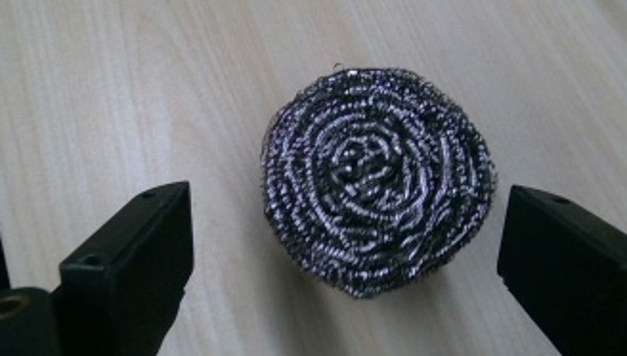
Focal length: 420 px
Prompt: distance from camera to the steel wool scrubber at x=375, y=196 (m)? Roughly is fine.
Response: 0.10 meters

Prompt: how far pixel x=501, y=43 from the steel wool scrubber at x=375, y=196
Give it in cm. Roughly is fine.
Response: 9 centimeters

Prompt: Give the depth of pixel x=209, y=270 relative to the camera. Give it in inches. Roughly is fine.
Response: 5 inches

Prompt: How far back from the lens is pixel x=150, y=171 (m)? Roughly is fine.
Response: 0.14 meters

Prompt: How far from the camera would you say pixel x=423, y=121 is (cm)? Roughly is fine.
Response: 11 centimeters

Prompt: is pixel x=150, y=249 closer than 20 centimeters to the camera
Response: Yes

